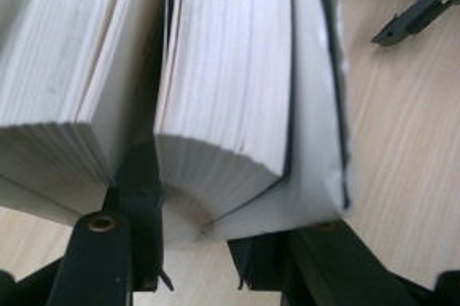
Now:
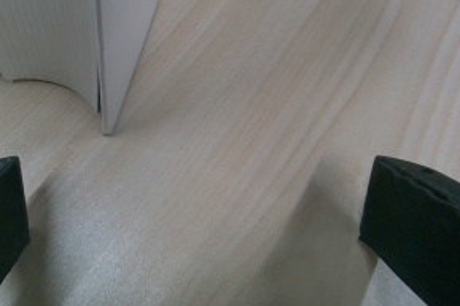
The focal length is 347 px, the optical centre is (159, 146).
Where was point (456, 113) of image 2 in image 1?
[384, 224]
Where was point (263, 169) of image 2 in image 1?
hidden
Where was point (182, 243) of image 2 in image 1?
out of view
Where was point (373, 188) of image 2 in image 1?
on the gripper
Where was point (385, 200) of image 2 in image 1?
on the gripper
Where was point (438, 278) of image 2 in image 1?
on the gripper
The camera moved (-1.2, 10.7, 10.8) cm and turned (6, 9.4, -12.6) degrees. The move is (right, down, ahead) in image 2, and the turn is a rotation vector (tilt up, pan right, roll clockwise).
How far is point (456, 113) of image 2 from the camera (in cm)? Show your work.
In image 1: (384, 224)
Lens distortion: small
Corrected for the turn = (384, 224) rotated by (-6, -9.4, 12.6) degrees = (292, 294)
Parallax in y = 294 - 113 = 181 px
Pixels from centre = 294 - 146 = 148 px
Depth = (focal length × move down - pixels from centre × move ahead) / parallax = (347 × 10.7 - 148 × 10.8) / 181 = (3712.9 - 1598.4) / 181 = 2114.5 / 181 = 11.7 cm
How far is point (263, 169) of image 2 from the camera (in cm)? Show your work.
In image 1: hidden, so can't triangulate
Estimated depth ≈ 10.7 cm
